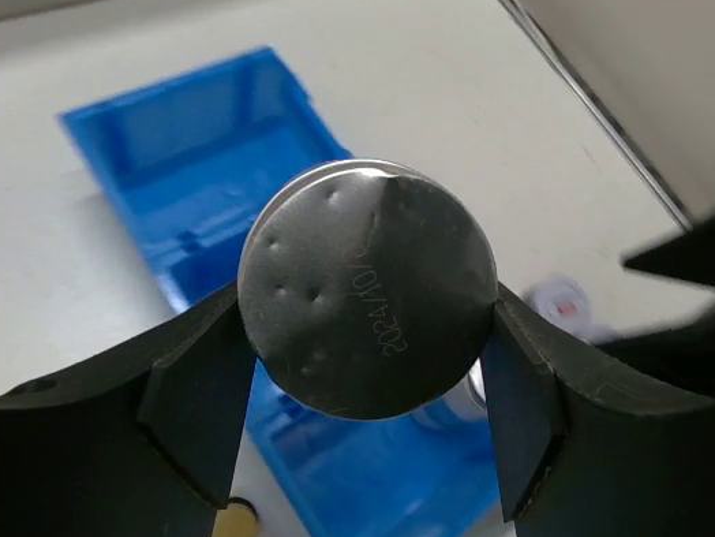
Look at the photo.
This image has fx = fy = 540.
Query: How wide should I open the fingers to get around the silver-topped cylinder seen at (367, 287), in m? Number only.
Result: 0.057
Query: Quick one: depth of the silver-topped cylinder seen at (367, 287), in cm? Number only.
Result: 11.8
